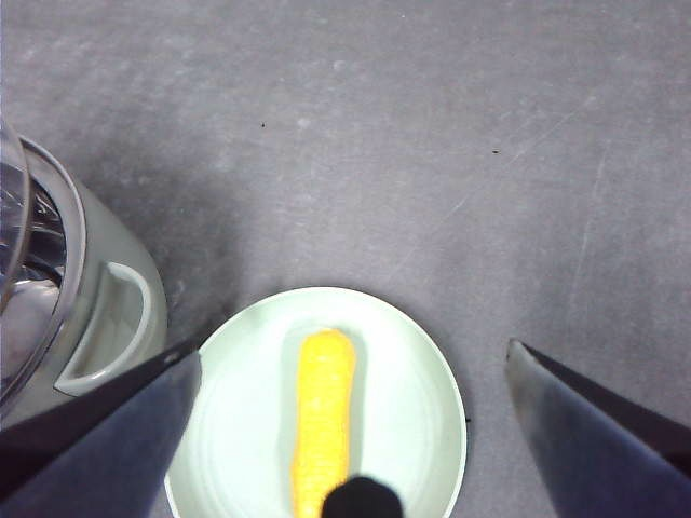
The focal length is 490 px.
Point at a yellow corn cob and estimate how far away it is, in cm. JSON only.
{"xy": [327, 353], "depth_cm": 32.9}
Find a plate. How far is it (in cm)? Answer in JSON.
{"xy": [229, 469], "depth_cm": 33.3}
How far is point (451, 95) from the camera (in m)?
0.486
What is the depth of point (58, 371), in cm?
24.8
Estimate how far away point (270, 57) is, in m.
0.525
